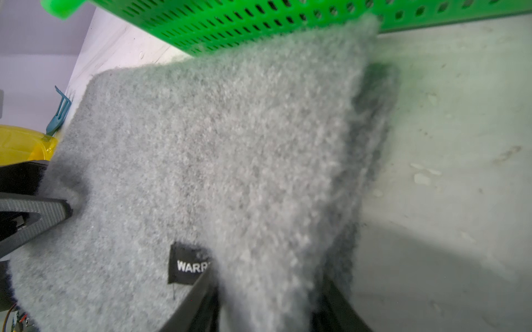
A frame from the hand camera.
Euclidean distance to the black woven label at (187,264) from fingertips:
1.7 inches
